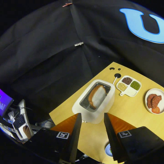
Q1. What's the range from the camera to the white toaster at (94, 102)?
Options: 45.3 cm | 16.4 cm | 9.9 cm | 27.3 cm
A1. 27.3 cm

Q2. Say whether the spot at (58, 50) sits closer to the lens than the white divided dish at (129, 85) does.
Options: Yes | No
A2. No

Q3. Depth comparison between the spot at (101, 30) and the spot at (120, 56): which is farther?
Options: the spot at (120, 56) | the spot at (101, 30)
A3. the spot at (120, 56)

